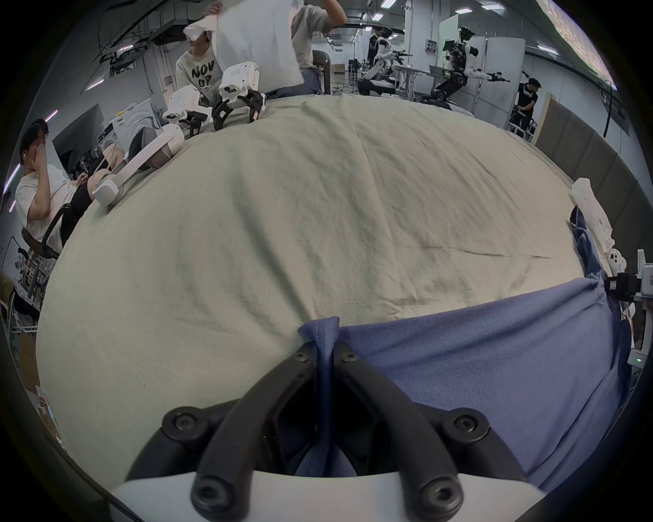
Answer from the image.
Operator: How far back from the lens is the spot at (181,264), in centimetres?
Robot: 13 centimetres.
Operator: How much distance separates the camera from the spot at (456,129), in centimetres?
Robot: 34 centimetres.
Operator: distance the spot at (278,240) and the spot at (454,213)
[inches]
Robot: 6 inches.
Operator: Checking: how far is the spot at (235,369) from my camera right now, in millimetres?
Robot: 90 millimetres.
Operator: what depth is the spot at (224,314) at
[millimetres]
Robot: 109 millimetres.
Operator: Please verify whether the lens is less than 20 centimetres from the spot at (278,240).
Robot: Yes.
